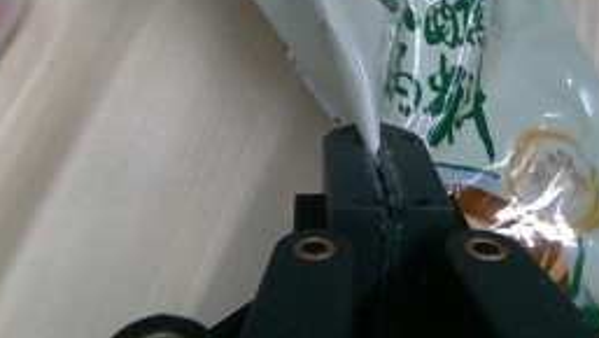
[request] From the viewpoint of this shot, is the packet at 437,31 under 200 mm away? Answer yes or no.
[reply] yes
[request] How far into the scene is the spot at pixel 24,145, counting from the camera, in millimetres? Number only.
[reply] 133
[request] Camera distance of the spot at pixel 38,17, in millimetres? Number only.
[reply] 148
